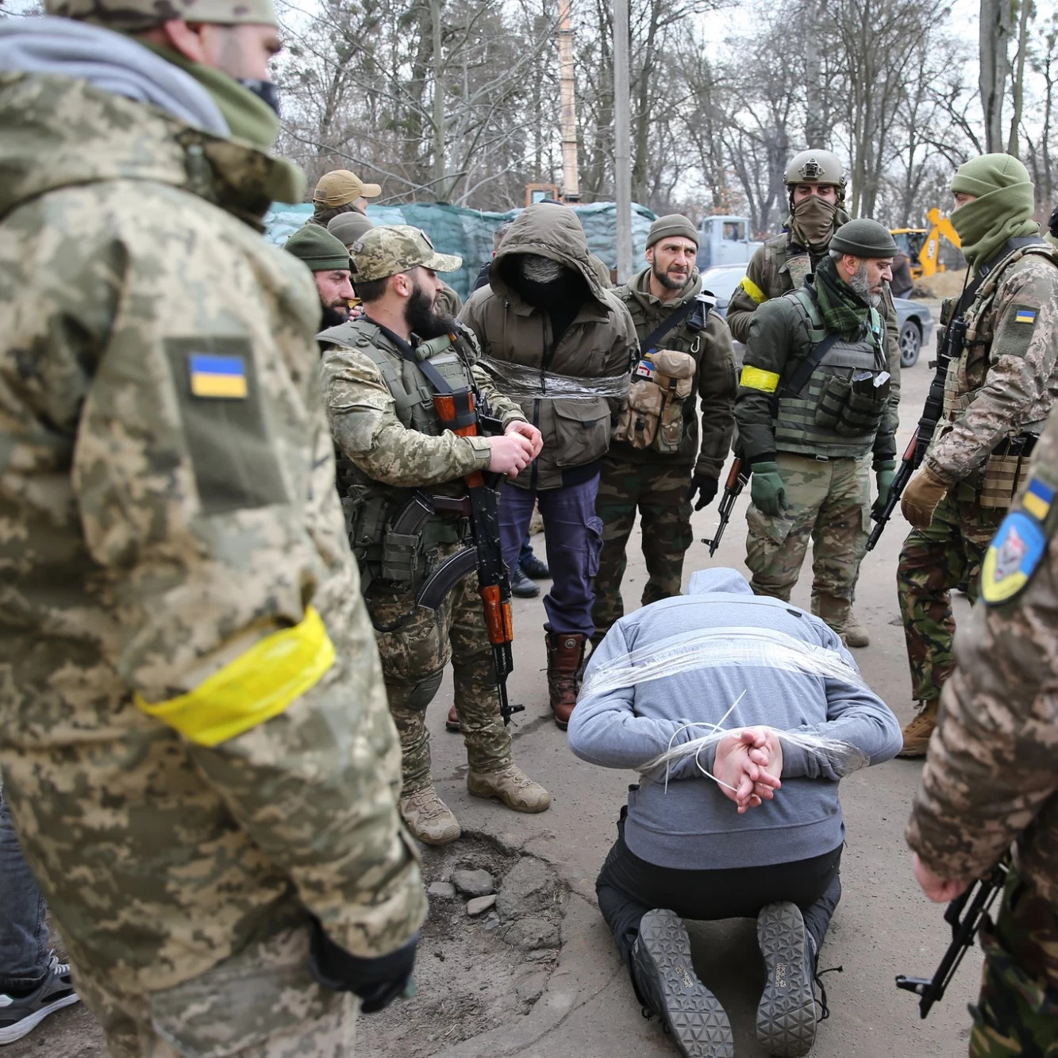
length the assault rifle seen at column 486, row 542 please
2.7 feet
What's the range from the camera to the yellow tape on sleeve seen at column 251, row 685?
4.3 feet
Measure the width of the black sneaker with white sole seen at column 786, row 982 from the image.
0.3 feet
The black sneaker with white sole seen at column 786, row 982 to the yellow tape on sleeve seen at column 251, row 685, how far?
4.3 feet
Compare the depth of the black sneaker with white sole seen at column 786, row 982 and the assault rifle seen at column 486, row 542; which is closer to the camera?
The black sneaker with white sole
